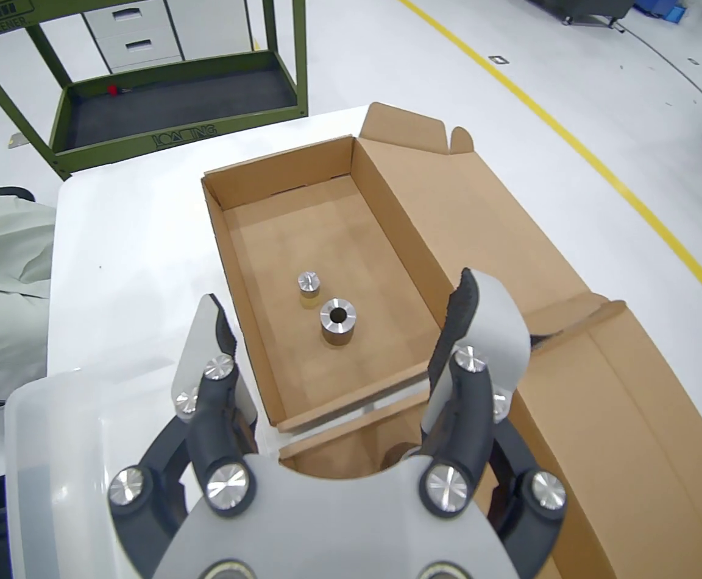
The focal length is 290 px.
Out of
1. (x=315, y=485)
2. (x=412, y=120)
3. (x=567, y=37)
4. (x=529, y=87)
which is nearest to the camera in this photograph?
(x=315, y=485)

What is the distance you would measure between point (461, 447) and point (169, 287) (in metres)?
0.401

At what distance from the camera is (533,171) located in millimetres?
1424

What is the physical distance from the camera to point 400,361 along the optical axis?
0.333m

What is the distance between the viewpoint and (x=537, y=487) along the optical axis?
6.8 cm

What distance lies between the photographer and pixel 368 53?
72.03 inches

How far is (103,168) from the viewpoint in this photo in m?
0.454

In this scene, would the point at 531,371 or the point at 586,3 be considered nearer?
the point at 531,371

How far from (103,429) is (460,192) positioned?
0.538 m

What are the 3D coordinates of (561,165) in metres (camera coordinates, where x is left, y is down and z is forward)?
(-1.094, -0.645, 1.465)

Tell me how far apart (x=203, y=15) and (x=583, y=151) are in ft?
6.933

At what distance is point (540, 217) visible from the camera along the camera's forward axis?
50.46 inches

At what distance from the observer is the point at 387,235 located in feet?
1.328

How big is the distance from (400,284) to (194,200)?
328 millimetres

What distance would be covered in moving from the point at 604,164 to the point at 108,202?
2147mm

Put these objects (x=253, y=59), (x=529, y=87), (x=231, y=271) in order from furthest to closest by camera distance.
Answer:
1. (x=529, y=87)
2. (x=253, y=59)
3. (x=231, y=271)

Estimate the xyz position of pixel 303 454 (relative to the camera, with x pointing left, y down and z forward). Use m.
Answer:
(0.050, 0.166, 0.291)

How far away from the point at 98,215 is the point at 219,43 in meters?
1.613

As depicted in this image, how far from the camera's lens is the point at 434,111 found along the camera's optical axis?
1.581m

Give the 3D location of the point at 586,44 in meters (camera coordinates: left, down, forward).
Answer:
(-2.078, -2.168, 2.329)

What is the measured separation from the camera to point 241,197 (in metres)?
0.412

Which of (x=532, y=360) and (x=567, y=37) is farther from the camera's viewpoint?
(x=567, y=37)

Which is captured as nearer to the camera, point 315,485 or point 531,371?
point 315,485
